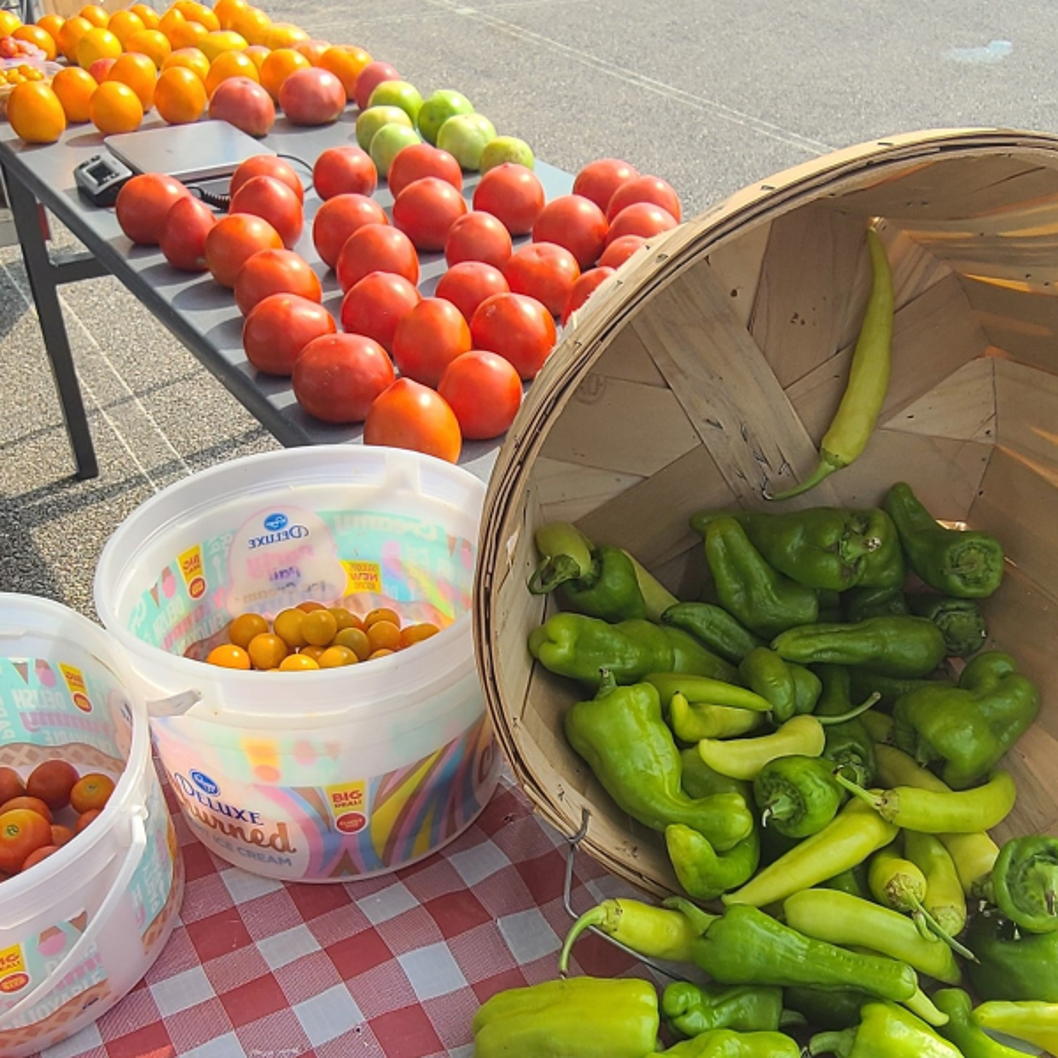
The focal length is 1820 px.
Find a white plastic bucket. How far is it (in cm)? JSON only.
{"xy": [325, 723], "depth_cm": 102.3}
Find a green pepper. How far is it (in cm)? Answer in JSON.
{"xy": [619, 649], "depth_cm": 109.5}
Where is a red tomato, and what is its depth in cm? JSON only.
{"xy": [341, 378], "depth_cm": 134.9}
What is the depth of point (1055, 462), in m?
1.161
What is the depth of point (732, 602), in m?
1.175
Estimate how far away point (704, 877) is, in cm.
101.0
